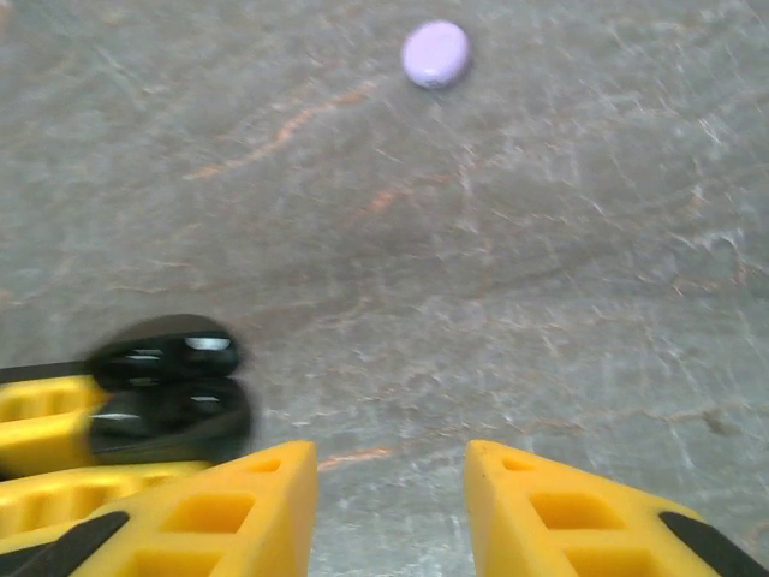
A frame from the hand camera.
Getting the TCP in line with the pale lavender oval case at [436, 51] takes 3.3cm to the right and 7.6cm up.
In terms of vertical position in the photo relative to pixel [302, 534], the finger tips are further up.
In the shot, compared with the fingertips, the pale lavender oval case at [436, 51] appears higher.
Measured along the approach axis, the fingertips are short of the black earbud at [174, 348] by 5.0cm.
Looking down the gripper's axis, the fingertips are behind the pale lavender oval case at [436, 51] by 30.4cm.
